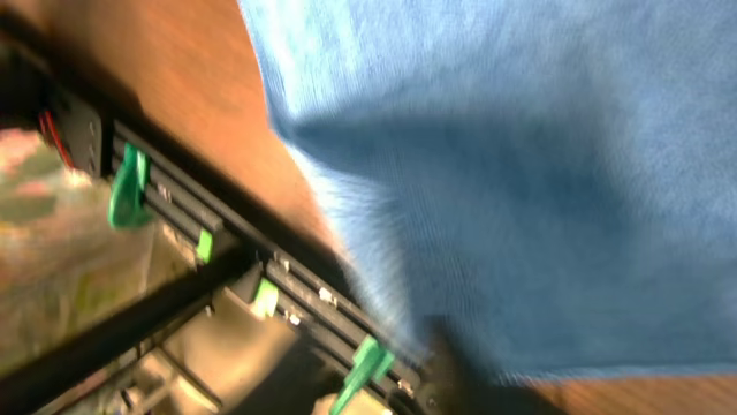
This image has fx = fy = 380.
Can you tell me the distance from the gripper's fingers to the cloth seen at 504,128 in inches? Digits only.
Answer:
5.0
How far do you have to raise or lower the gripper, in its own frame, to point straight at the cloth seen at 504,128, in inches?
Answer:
up: 1.2
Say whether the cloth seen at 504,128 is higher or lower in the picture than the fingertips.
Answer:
higher
